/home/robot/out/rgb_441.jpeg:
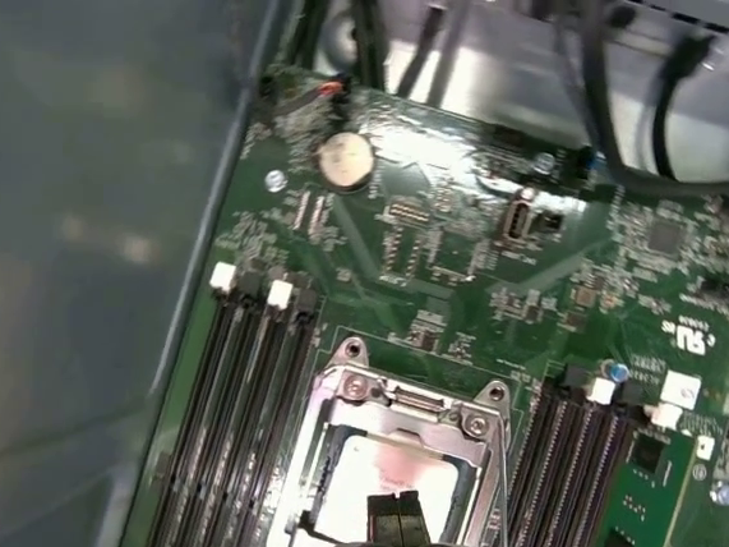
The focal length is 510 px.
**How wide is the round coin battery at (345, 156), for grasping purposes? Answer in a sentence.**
My estimate is 2.1 cm.

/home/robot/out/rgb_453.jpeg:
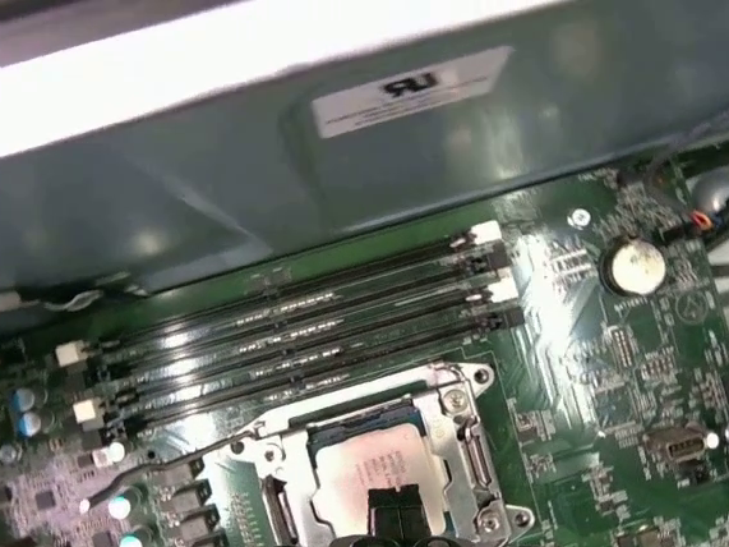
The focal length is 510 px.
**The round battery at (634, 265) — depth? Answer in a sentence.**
It's roughly 18.4 cm from the lens.

